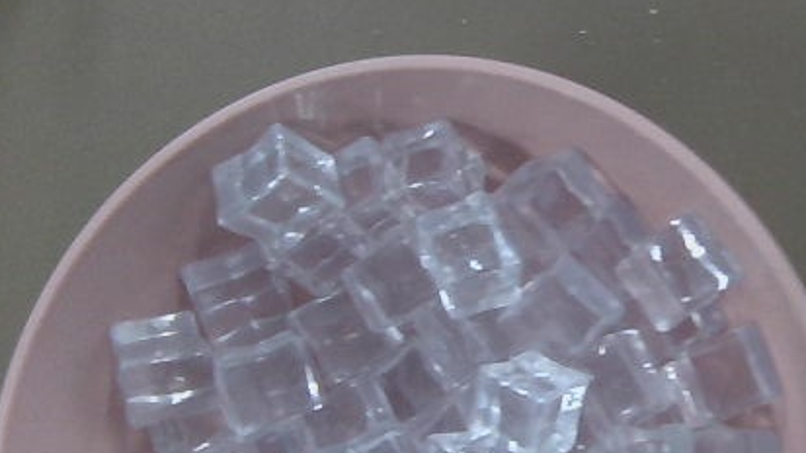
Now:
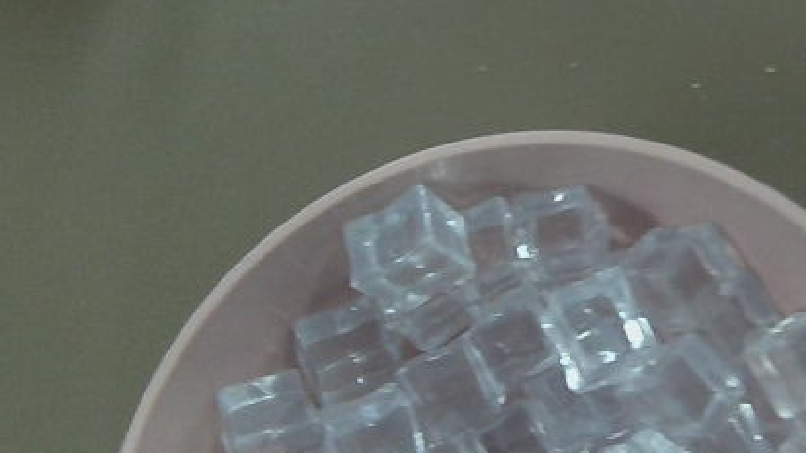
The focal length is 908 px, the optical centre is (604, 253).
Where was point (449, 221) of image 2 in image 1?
[319, 161]
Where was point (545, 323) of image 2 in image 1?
[423, 254]
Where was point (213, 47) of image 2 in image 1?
[119, 33]
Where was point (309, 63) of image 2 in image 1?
[211, 41]
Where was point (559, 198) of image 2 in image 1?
[428, 134]
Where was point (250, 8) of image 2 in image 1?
out of view
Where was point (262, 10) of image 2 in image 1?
out of view
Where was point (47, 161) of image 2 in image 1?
out of view
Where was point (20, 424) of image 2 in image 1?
out of view
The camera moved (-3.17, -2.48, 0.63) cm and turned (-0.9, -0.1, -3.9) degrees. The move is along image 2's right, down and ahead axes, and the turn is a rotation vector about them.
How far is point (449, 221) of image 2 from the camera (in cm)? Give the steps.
Same point in image 1: (319, 161)
Lens distortion: small
Without the rotation = (319, 161) rotated by (0.9, 0.1, 3.9) degrees = (328, 127)
Disparity in x = 328 − 449 = -121 px
Pixels from centre = 328 − 604 = -276 px
Depth = (focal length × move right − pixels from centre × move ahead) / disparity = (908 × (-3.17) − (-276) × 0.63) / (-121) = (-2878.36 − (-173.88)) / (-121) = -2704.48 / (-121) = 22.4 cm
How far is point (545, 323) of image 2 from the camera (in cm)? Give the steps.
Same point in image 1: (423, 254)
Lens distortion: small
Without the rotation = (423, 254) rotated by (0.9, 0.1, 3.9) degrees = (425, 227)
Disparity in x = 425 − 545 = -120 px
Pixels from centre = 425 − 604 = -179 px
Depth = (focal length × move right − pixels from centre × move ahead) / disparity = (908 × (-3.17) − (-179) × 0.63) / (-120) = (-2878.36 − (-112.77)) / (-120) = -2765.59 / (-120) = 23.0 cm
